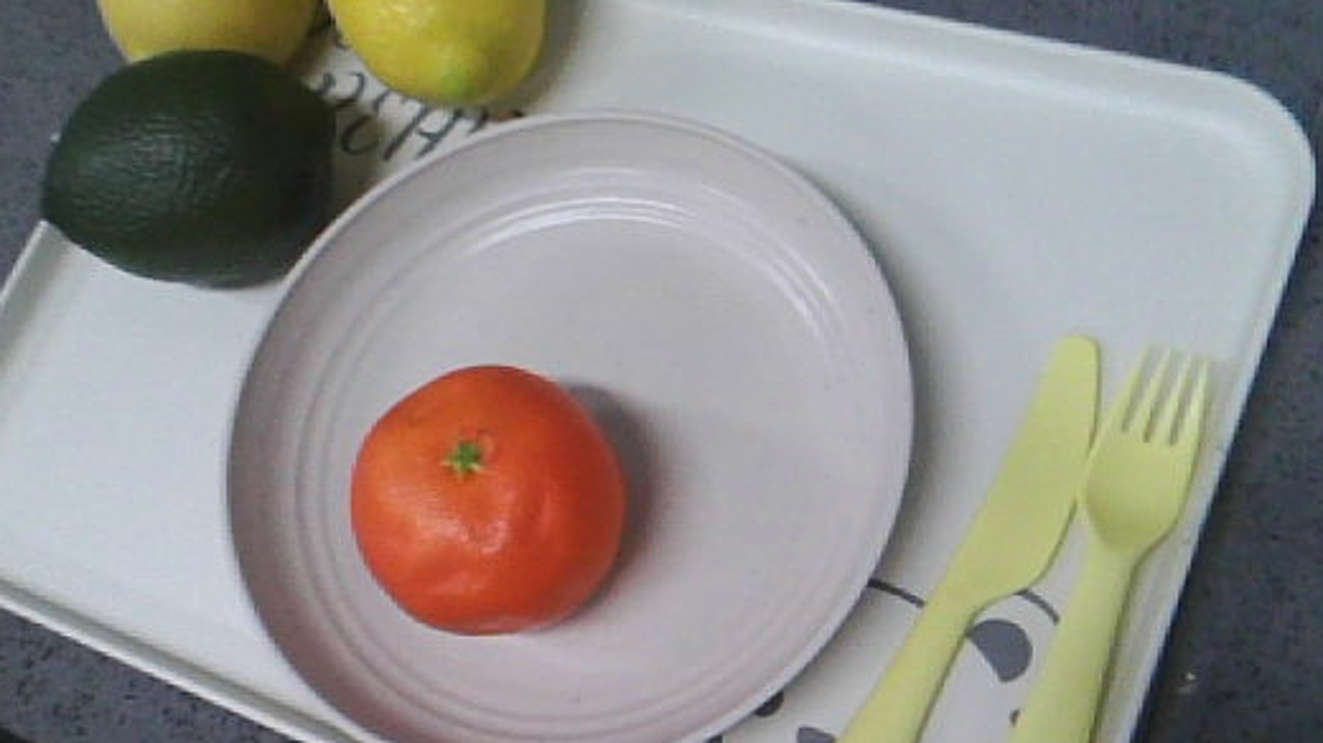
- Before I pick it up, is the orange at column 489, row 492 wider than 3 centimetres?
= Yes
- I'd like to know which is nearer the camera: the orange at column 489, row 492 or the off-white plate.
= orange
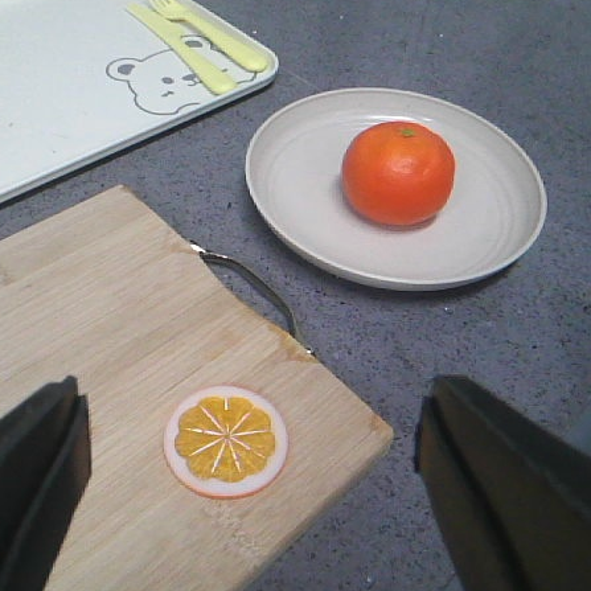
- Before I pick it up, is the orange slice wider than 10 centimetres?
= No
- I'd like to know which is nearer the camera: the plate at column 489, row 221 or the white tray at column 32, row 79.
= plate
